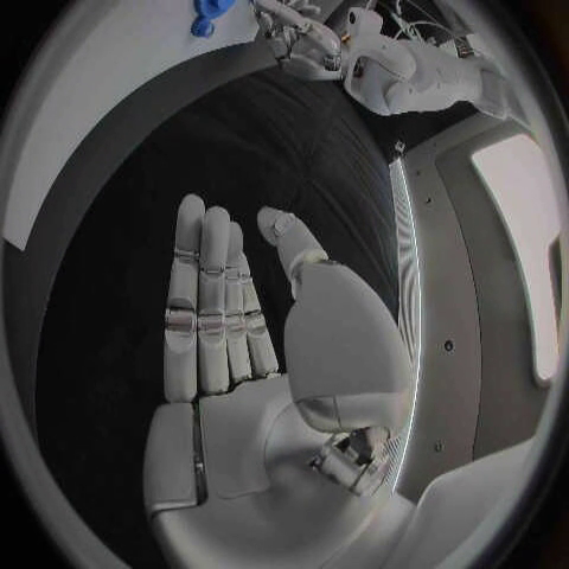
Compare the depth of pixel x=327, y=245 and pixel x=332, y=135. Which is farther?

pixel x=332, y=135

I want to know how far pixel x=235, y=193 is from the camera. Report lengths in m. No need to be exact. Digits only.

0.58

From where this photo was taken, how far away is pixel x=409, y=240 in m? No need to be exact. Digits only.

1.66

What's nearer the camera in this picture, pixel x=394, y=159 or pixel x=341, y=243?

pixel x=341, y=243

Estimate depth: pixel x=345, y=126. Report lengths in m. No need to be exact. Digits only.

1.30

